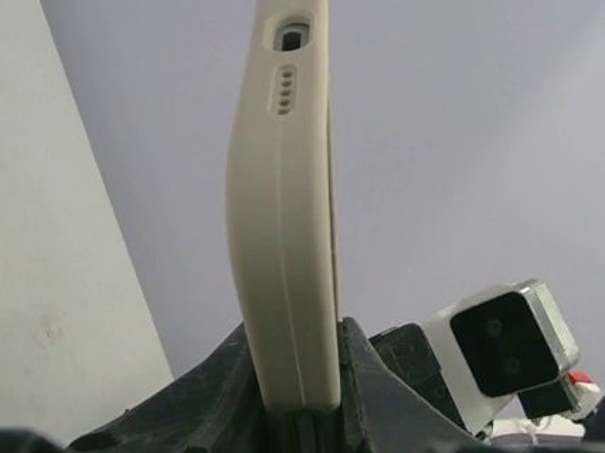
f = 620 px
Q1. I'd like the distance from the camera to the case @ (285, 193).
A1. I'd estimate 7.2 cm.

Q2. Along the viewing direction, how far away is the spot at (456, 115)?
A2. I'd say 82.9 cm.

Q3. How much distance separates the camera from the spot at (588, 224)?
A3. It's roughly 82.9 cm from the lens.

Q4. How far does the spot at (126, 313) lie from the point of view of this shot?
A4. Somewhere near 70.7 cm.

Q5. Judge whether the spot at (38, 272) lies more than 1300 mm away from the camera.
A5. Nope.

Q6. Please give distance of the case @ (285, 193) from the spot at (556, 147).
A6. Around 83.9 cm.

